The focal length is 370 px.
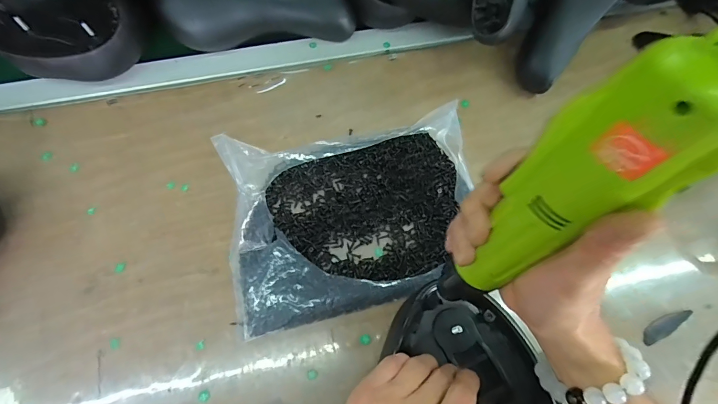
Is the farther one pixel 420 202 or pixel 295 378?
pixel 420 202

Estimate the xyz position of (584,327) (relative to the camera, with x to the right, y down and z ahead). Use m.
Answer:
(0.131, 0.073, 0.216)

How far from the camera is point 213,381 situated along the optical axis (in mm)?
370

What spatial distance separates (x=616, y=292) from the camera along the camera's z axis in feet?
1.334

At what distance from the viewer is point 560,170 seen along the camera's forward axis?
168mm

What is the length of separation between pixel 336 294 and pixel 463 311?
12.7cm

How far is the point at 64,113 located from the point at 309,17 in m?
0.326

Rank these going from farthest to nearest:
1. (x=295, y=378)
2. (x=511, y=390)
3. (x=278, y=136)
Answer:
(x=278, y=136), (x=295, y=378), (x=511, y=390)

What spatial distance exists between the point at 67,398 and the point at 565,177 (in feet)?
1.551

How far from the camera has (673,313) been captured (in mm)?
393

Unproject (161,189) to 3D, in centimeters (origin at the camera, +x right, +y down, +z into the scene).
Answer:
(-23.4, -1.5, 44.0)

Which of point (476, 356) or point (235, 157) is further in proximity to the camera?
point (235, 157)

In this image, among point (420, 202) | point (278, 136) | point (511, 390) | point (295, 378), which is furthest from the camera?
point (278, 136)

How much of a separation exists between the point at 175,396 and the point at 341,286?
193 millimetres

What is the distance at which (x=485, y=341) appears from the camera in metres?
0.343

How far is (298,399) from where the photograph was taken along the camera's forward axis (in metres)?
0.366

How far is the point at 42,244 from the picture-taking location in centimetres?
41.3

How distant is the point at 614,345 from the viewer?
0.228 meters

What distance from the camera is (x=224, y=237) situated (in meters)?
0.420

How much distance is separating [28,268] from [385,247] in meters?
0.390

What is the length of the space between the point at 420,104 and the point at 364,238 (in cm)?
19.9

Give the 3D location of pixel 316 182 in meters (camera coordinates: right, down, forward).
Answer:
(-0.050, -0.023, 0.438)

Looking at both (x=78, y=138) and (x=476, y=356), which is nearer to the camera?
(x=476, y=356)
